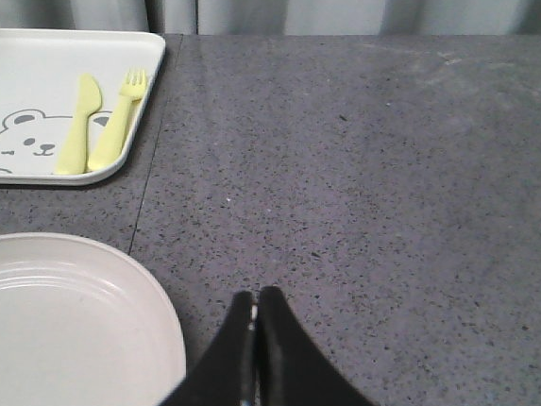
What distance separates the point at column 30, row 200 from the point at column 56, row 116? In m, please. About 0.109 meters apart.
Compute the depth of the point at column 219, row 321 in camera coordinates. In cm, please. About 27.0 centimeters from the camera.
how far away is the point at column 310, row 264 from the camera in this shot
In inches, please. Roughly 11.9 inches from the viewpoint.
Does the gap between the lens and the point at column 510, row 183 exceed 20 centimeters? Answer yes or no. Yes
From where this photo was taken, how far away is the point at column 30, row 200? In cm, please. It's roughly 33.8 centimeters from the lens.
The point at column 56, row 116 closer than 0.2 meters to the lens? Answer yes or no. No
